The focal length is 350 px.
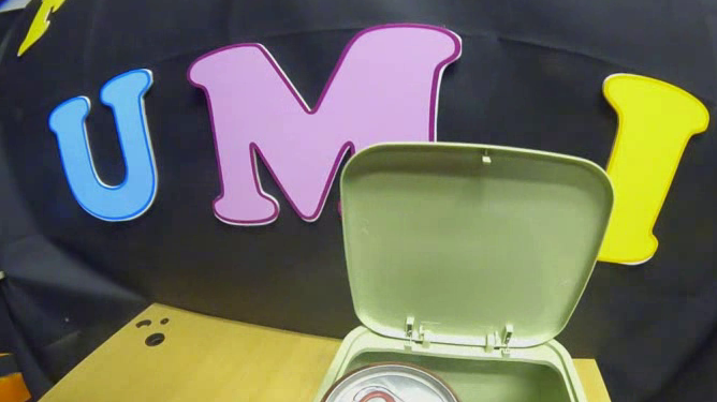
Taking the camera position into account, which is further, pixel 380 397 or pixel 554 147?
pixel 554 147

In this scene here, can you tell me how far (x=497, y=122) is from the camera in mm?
356

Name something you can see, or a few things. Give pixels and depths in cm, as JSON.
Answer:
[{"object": "lid", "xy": [474, 241], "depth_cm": 22.8}, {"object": "green garbage bin", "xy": [571, 400], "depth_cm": 17.4}]

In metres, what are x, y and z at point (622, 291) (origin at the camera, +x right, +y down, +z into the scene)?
(0.389, 0.128, 0.387)

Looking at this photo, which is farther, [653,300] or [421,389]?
[653,300]

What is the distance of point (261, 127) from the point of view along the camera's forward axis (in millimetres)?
422

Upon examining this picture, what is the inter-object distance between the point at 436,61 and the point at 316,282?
406 mm

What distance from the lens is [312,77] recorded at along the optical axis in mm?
384

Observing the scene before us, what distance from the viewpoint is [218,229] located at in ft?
1.719

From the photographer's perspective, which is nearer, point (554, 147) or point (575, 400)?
point (575, 400)

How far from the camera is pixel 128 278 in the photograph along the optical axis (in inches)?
27.37

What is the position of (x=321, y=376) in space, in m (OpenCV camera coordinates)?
(-0.072, 0.346, 0.537)

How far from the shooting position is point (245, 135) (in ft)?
1.416

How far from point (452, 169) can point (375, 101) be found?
0.203 metres

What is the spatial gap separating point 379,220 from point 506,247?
91mm

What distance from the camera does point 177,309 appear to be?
30.52 inches

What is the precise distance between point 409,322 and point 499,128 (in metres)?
0.254

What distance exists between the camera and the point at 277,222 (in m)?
0.487
